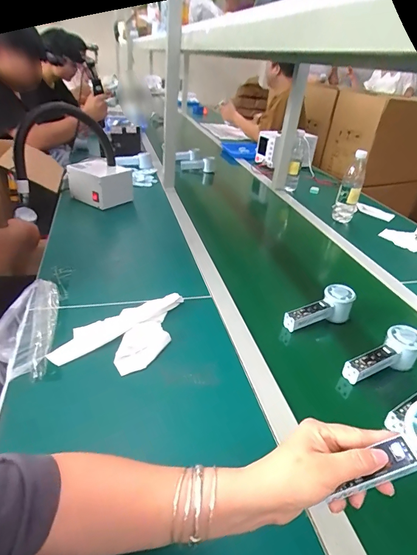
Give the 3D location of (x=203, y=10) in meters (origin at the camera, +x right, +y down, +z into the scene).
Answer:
(-0.019, -1.096, 1.457)

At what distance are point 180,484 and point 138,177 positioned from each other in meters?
1.207

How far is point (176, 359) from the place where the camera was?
0.583 metres

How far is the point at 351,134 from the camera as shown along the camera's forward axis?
7.799 feet

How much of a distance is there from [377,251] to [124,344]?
859mm

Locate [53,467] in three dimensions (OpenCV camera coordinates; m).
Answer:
(-0.141, 0.173, 0.323)

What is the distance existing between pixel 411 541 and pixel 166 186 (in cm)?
119.5

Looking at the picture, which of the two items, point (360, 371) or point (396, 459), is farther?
point (360, 371)

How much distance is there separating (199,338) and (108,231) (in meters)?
0.644

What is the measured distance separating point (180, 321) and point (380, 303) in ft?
2.797

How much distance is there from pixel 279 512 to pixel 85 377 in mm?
347

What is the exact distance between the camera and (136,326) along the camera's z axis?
0.620 metres

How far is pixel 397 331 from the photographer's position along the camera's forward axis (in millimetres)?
614

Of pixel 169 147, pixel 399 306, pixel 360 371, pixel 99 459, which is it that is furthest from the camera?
pixel 169 147

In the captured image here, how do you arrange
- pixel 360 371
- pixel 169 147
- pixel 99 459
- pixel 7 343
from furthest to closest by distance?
1. pixel 169 147
2. pixel 7 343
3. pixel 360 371
4. pixel 99 459

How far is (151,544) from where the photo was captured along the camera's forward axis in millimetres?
306

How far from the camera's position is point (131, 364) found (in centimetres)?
56.3

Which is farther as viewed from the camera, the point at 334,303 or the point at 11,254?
the point at 11,254

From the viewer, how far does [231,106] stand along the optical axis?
2616 mm

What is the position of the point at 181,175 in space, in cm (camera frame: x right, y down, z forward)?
(-12.5, -47.1, 164.3)

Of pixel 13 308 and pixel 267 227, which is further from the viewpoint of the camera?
pixel 267 227

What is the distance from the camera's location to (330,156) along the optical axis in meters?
2.526

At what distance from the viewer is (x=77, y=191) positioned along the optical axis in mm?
1065
